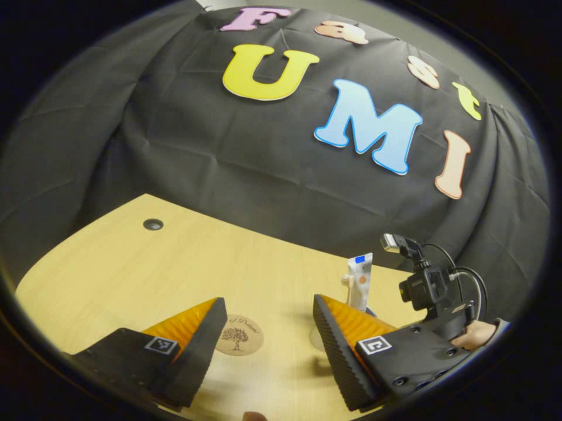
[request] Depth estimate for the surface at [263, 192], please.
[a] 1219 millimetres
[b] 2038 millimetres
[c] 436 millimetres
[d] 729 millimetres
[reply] [d] 729 millimetres
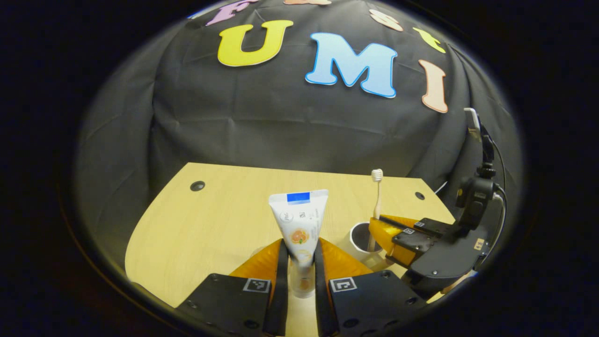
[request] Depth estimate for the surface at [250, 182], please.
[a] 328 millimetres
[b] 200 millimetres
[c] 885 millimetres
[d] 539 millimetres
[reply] [d] 539 millimetres
